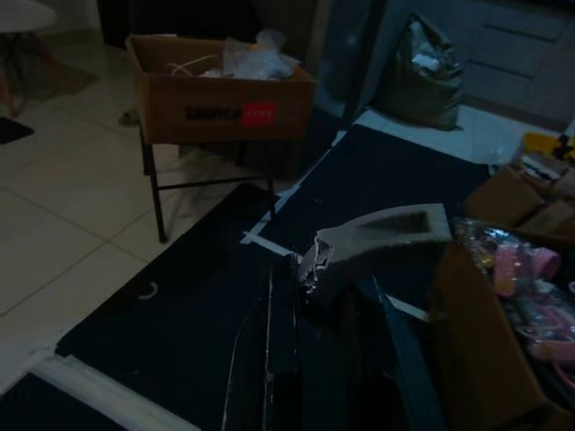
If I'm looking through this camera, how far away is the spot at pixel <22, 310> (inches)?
36.1 inches
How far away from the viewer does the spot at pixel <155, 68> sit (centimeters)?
104.8 centimeters
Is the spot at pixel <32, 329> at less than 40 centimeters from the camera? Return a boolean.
False
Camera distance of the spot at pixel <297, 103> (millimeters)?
975 millimeters
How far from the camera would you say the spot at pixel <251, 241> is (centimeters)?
123.2 centimeters
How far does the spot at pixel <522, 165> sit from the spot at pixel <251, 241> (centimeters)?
98.5 centimeters
